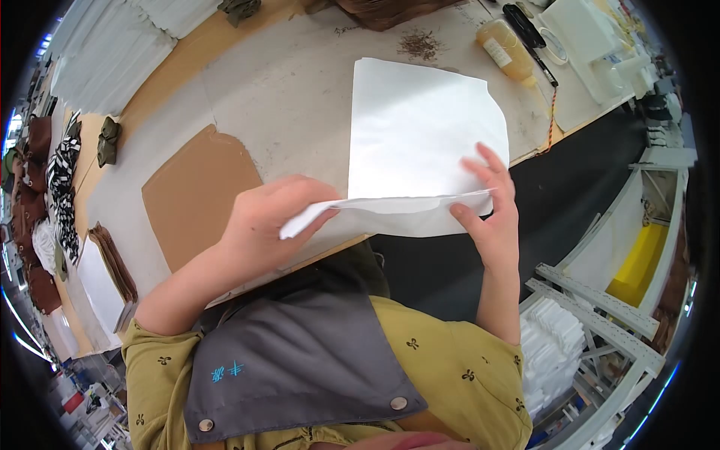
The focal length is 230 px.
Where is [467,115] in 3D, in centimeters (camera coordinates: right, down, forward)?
(15.8, -14.3, 26.6)

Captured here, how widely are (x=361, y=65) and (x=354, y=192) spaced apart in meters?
0.174

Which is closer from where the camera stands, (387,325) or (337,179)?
(387,325)

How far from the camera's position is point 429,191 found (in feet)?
0.923

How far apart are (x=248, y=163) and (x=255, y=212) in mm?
157

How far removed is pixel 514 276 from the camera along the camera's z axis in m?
0.235

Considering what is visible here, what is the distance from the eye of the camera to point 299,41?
0.265 meters

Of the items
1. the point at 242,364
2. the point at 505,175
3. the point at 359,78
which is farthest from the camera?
the point at 359,78

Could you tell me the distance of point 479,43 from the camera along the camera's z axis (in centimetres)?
25.3

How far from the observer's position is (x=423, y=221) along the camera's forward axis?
234 mm

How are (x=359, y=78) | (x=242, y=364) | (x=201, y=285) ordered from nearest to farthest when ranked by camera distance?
(x=242, y=364), (x=201, y=285), (x=359, y=78)

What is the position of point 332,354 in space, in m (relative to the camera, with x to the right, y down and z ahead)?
(-0.020, 0.134, 0.203)

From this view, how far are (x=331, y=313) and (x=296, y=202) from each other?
0.153 meters

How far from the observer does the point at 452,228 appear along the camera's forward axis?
0.238 meters

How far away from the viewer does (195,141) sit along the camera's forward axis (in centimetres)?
27.8

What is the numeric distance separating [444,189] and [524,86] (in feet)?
0.763

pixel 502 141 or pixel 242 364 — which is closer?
pixel 242 364

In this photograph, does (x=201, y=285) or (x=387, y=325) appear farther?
(x=387, y=325)

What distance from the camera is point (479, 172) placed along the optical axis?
23.7 cm

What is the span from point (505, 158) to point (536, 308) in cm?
111.3

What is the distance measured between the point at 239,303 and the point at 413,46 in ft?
1.630

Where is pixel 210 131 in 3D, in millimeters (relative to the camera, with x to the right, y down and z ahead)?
(-210, -132, 279)

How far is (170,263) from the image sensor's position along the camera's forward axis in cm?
30.3
